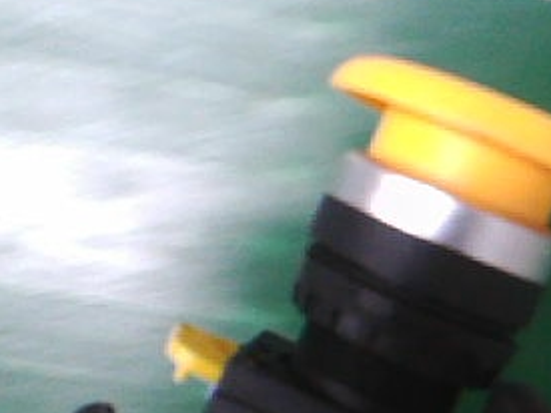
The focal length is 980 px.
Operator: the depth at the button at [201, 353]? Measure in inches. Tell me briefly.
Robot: About 4.9 inches.
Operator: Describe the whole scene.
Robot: A push-button-like device with a wide yellow cap, a silver collar and a black body is tilted on the right side of the view. A small yellow piece sticks out from the black part at the lower left. Behind it is a blurred green surface with a strong white glare.
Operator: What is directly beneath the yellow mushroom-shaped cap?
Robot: A shiny silver ring
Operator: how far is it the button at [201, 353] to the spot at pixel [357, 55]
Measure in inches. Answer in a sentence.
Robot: I'd say 3.5 inches.
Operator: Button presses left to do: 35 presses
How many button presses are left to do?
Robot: 35 presses
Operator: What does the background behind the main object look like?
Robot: It is a blurry green surface with a bright white glare across it.
